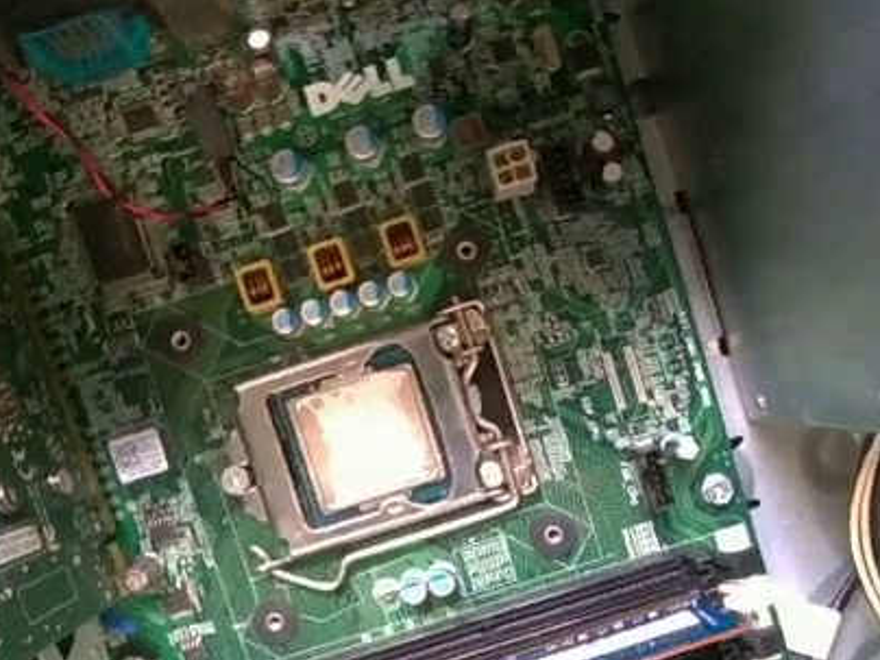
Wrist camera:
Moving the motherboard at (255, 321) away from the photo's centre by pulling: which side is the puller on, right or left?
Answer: left
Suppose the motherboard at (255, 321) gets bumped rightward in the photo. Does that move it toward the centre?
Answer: yes
